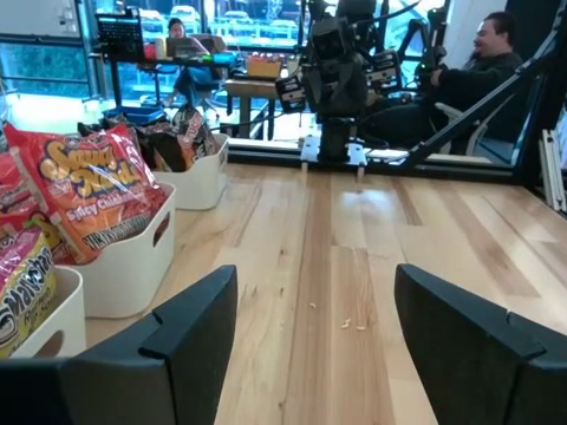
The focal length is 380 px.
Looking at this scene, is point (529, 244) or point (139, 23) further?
point (139, 23)

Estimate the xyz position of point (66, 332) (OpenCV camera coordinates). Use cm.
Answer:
(-13.5, 7.5, 23.5)

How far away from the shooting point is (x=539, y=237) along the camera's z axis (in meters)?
0.537

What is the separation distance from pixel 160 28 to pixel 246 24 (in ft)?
2.800

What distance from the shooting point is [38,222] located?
0.310 metres

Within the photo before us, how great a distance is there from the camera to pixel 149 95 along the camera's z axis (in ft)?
13.503

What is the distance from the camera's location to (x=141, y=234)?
338 mm

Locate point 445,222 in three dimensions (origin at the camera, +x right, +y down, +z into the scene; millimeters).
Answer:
(239, 15, 563)

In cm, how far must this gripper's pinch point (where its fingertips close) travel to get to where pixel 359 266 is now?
34.5

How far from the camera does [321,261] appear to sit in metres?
0.447

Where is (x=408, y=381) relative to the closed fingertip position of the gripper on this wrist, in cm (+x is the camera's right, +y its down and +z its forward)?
(8.7, 11.0, 18.3)

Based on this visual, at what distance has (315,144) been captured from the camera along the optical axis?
0.817m

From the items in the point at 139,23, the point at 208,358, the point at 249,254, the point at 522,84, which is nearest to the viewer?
the point at 208,358

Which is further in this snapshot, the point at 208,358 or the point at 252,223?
the point at 252,223

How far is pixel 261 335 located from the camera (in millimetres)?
331

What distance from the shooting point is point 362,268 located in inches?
17.21

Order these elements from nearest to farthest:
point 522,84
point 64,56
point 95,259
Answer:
point 95,259
point 522,84
point 64,56

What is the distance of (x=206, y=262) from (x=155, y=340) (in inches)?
14.84

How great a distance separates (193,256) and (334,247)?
173 mm

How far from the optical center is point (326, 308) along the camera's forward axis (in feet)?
1.211

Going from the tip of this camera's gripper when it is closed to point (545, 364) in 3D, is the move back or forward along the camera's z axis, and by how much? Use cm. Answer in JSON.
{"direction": "back", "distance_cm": 5.4}

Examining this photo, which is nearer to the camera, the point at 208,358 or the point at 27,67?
the point at 208,358

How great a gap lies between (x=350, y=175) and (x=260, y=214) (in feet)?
0.849

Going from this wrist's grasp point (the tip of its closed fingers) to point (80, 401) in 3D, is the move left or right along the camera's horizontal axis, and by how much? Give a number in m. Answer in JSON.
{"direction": "left", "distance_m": 0.030}

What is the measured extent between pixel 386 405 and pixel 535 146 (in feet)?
2.124

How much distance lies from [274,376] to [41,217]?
22.9 cm

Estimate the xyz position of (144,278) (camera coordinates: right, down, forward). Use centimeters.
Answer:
(-12.4, 5.9, 33.9)
